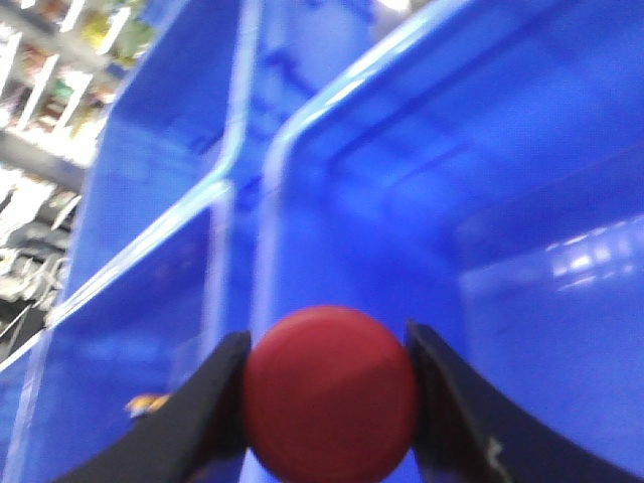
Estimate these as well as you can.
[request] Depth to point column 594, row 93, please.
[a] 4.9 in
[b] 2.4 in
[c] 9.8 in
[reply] [c]
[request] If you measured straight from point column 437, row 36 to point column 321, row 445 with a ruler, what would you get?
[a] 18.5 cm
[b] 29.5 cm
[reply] [a]
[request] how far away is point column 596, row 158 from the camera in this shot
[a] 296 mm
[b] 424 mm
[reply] [a]
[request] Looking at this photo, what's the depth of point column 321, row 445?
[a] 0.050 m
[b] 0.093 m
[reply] [b]
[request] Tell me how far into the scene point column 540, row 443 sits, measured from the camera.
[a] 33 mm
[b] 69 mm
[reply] [b]
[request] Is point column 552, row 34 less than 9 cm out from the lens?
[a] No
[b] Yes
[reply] [a]
